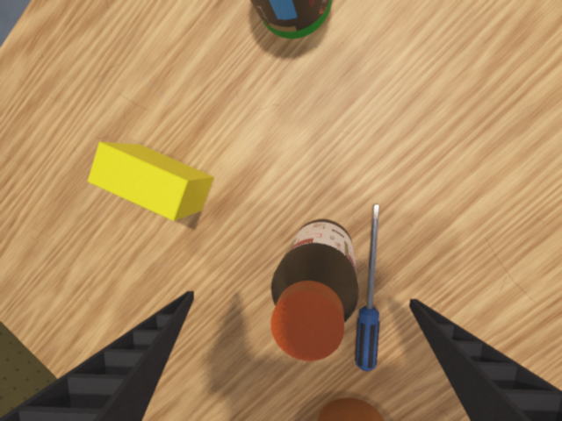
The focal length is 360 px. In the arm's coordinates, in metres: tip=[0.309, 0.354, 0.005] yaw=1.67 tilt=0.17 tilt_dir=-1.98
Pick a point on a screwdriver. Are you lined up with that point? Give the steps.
Screwdriver: pixel (369, 311)
Where the gripper would land: (307, 279)
Error right in the image ≈ 0.042 m
Error up in the image ≈ -0.043 m
Image right, in the arm's axes = (cos(yaw), sin(yaw)) = (cos(1.67), sin(1.67)) = (-0.099, 0.995)
Image up, in the arm's axes = (-sin(yaw), cos(yaw)) = (-0.995, -0.099)
Move = error right × image right + error up × image up = 0.042 × (-0.099, 0.995) + (-0.043) × (-0.995, -0.099) = (0.039, 0.046) m
Goal = tip + move = (0.309, 0.354) + (0.039, 0.046) = (0.348, 0.400) m
Length of the move = √(0.039² + 0.046²) = 0.060 m
Lined up (within 0.02 m)? 0.060 ≥ 0.02, so no
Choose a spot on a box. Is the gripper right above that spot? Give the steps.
Box: pixel (150, 179)
Where the gripper would land: (307, 279)
Error right in the image ≈ -0.107 m
Error up in the image ≈ 0.049 m
Image right, in the arm's axes = (cos(yaw), sin(yaw)) = (cos(1.67), sin(1.67)) = (-0.099, 0.995)
Image up, in the arm's axes = (-sin(yaw), cos(yaw)) = (-0.995, -0.099)
Move = error right × image right + error up × image up = -0.107 × (-0.099, 0.995) + 0.049 × (-0.995, -0.099) = (-0.038, -0.111) m
Goal = tip + move = (0.309, 0.354) + (-0.038, -0.111) = (0.271, 0.243) m
Length of the move = √((-0.038)² + (-0.111)²) = 0.117 m
Lined up (within 0.02 m)? 0.117 ≥ 0.02, so no
